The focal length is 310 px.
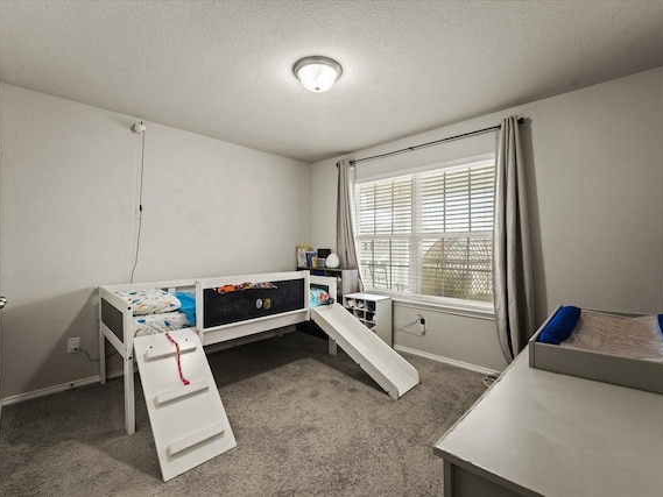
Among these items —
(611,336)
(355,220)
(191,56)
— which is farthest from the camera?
(355,220)

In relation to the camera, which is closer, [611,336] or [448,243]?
[611,336]

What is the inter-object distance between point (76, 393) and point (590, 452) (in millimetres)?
3191

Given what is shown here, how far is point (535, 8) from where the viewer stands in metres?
1.56

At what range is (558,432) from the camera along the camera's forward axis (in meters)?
0.79

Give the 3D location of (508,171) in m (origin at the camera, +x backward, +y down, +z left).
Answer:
(-2.53, -0.63, -1.46)

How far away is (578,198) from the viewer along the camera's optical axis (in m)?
2.33

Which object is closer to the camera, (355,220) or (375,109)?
(375,109)

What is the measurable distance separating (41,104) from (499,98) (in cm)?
361

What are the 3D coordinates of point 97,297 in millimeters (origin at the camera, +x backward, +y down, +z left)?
(-2639, 417, 1995)

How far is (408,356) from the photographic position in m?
3.23

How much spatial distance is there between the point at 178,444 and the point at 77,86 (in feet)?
8.49

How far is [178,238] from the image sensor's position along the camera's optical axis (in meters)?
3.16

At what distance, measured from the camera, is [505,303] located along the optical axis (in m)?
2.57

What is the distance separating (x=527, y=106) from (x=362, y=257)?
2.22 m

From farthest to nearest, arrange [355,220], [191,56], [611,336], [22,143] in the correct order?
[355,220]
[22,143]
[191,56]
[611,336]

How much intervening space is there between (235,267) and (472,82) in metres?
2.94

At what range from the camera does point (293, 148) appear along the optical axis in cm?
377

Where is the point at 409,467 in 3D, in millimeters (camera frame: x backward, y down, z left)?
(-1622, 1152, -412)

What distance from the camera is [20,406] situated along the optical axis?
7.35 ft

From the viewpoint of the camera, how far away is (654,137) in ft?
6.72

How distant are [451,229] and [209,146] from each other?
2726 mm

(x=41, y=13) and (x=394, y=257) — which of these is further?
(x=394, y=257)
